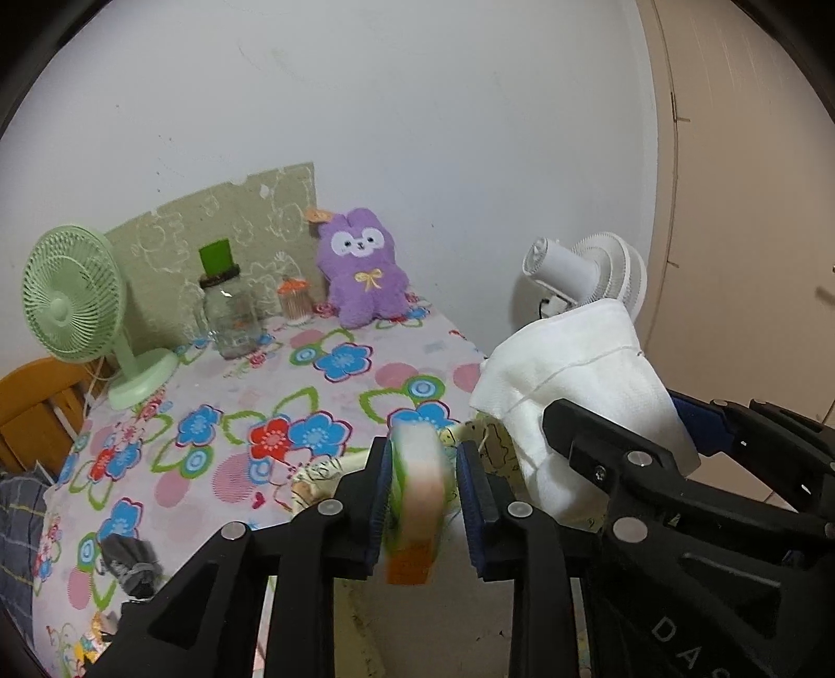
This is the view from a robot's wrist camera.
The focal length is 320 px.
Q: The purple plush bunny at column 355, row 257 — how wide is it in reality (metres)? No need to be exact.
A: 0.12 m
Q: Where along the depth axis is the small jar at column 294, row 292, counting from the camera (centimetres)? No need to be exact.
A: 51 cm
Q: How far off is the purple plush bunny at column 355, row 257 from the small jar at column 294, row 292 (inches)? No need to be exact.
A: 5 in
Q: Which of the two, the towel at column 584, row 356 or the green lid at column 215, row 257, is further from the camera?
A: The green lid
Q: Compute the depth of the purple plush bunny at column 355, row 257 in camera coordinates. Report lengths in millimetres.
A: 491 mm
